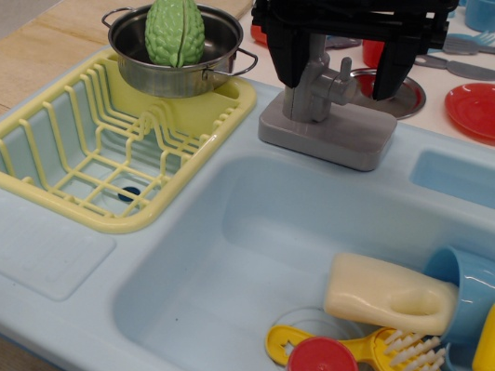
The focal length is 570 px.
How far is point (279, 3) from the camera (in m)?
0.297
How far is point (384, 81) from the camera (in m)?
0.307
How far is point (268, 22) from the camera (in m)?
0.299
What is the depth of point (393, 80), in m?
0.304
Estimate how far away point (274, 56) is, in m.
0.319
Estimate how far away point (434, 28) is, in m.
0.279
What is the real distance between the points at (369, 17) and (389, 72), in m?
0.030
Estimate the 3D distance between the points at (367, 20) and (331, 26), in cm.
1.8
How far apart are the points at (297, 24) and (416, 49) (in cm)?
6.3
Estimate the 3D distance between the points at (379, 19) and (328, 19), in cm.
2.5
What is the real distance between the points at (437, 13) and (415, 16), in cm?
1.1
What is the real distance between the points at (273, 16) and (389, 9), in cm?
6.0
